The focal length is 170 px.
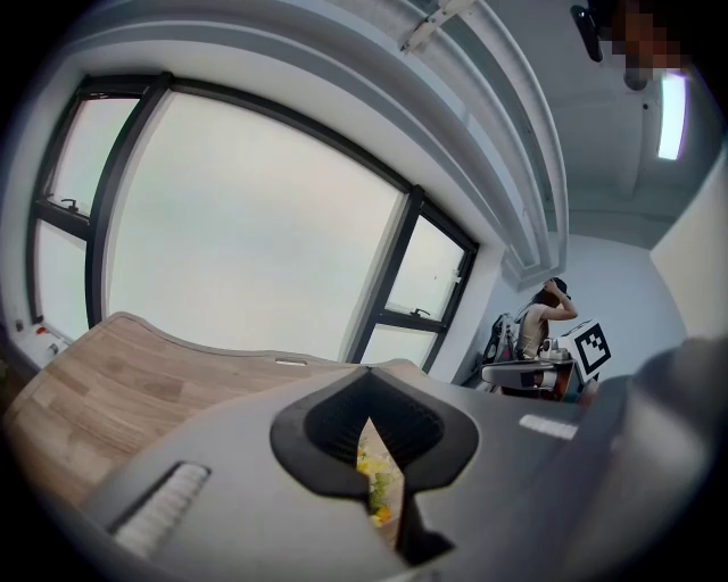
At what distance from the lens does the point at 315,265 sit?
3.060 feet

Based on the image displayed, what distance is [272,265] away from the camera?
821mm

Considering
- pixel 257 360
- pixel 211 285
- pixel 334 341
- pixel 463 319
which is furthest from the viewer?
pixel 463 319

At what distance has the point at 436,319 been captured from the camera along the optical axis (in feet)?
5.071

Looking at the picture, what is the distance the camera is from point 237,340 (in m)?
0.808

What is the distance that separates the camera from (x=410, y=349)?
1.474m

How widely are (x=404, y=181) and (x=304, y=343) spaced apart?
1.212 m

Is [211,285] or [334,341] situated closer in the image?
[211,285]

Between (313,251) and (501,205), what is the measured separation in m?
1.435

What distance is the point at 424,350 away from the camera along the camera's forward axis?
1.595 m

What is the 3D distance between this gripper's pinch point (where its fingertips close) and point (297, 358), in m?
0.620

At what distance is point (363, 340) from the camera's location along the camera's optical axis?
1.080m

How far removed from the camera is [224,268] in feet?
2.323

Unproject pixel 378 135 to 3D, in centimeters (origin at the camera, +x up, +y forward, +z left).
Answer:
(73.5, 67.5, -6.2)

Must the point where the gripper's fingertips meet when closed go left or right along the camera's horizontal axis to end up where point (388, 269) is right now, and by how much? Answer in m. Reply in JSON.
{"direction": "right", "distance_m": 0.135}

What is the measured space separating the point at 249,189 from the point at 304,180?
11.00 inches

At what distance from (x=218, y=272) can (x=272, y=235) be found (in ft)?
1.076

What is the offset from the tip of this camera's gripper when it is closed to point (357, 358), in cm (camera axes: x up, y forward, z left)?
(-42.9, 98.3, 5.9)

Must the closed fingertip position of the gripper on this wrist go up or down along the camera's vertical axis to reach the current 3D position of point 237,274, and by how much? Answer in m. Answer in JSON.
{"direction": "up", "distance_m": 0.114}

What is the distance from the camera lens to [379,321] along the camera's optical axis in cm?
114.6

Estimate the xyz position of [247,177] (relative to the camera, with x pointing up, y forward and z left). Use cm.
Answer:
(52.9, 65.4, 57.2)

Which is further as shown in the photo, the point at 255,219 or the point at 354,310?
the point at 354,310

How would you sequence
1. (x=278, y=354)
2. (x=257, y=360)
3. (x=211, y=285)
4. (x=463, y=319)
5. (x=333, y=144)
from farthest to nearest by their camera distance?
(x=463, y=319)
(x=333, y=144)
(x=211, y=285)
(x=278, y=354)
(x=257, y=360)

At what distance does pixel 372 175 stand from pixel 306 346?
114.4cm

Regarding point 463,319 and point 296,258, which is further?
point 463,319

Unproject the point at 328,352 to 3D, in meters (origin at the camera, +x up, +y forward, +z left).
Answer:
(-0.452, 1.108, 0.253)

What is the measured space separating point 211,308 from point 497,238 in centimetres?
200.8
